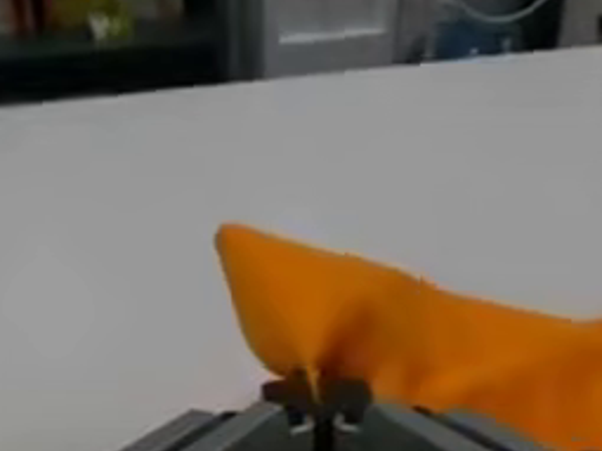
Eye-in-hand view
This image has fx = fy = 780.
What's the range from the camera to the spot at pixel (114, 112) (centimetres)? 59.0
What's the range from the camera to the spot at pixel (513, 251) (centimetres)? 43.1
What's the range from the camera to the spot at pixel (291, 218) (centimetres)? 46.3
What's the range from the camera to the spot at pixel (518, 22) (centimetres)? 190.6
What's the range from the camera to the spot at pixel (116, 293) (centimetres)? 40.7
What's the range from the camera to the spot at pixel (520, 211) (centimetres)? 46.6
